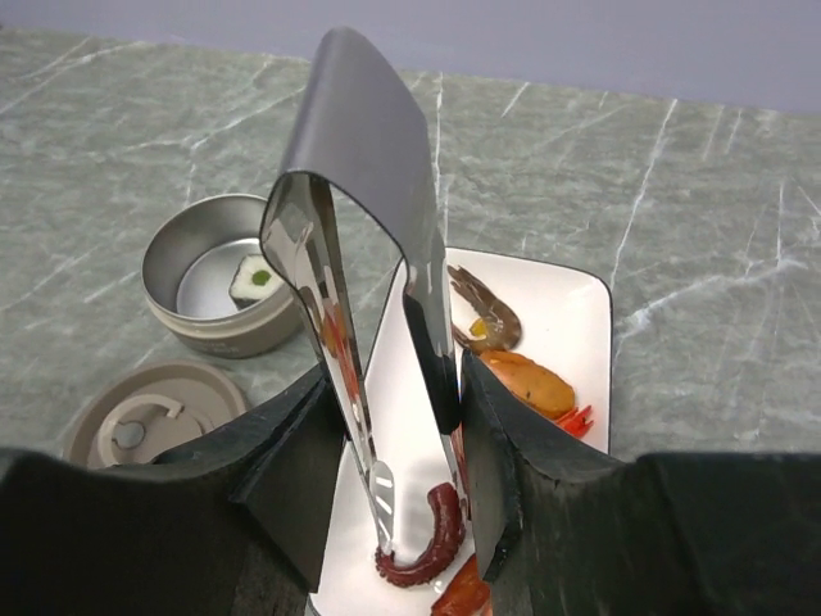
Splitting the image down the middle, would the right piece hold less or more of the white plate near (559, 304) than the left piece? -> More.
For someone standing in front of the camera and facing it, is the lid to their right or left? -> Right.
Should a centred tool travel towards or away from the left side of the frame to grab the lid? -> Towards.
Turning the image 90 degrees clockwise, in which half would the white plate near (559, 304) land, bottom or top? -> Bottom.
